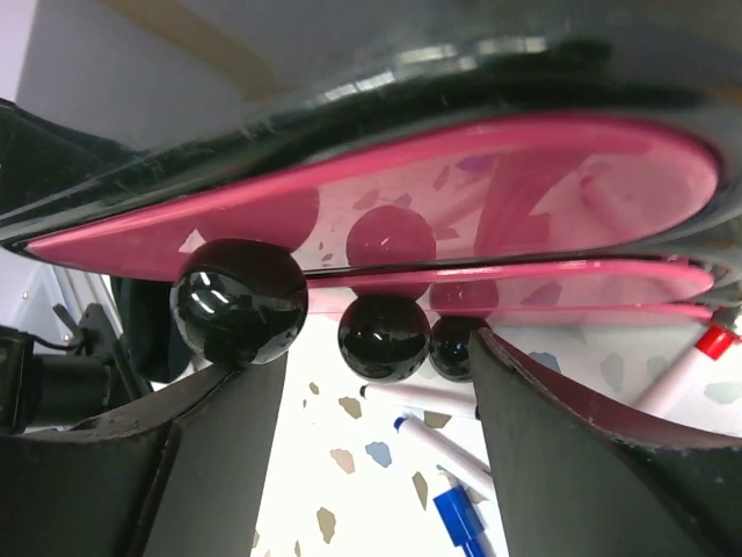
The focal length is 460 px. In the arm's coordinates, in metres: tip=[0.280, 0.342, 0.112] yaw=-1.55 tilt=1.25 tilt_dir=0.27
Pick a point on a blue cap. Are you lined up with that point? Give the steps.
Blue cap: pixel (455, 507)
Going straight down, the gripper lands at: (375, 340)
Error right in the picture: about -0.021 m (measured in the arm's xy plane; from this camera angle, the point appears right of the landing spot)
Error up in the picture: about -0.065 m
Picture right, in the arm's axes = (cos(yaw), sin(yaw)) = (cos(-1.55), sin(-1.55)) = (0.021, -1.000)
Picture up, in the arm's axes = (-sin(yaw), cos(yaw)) = (1.000, 0.021)
Move = error right * picture right + error up * picture up = -0.021 * (0.021, -1.000) + (-0.065) * (1.000, 0.021) = (-0.065, 0.020) m
New position = tip + move = (0.280, 0.342) + (-0.065, 0.020) = (0.215, 0.362) m
Distance to move = sqrt((-0.065)^2 + 0.020^2) = 0.068 m
Lined up (within 0.02 m)? 0.068 >= 0.02, so no
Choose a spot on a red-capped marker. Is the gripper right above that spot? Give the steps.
Red-capped marker: pixel (668, 389)
Going straight down, the gripper lands at: (375, 340)
Error right in the picture: about 0.072 m
Error up in the picture: about -0.013 m
Picture right, in the arm's axes = (cos(yaw), sin(yaw)) = (cos(-1.55), sin(-1.55)) = (0.021, -1.000)
Picture up, in the arm's axes = (-sin(yaw), cos(yaw)) = (1.000, 0.021)
Move = error right * picture right + error up * picture up = 0.072 * (0.021, -1.000) + (-0.013) * (1.000, 0.021) = (-0.011, -0.072) m
New position = tip + move = (0.280, 0.342) + (-0.011, -0.072) = (0.269, 0.270) m
Distance to move = sqrt((-0.011)^2 + (-0.072)^2) = 0.073 m
Lined up (within 0.02 m)? 0.073 >= 0.02, so no
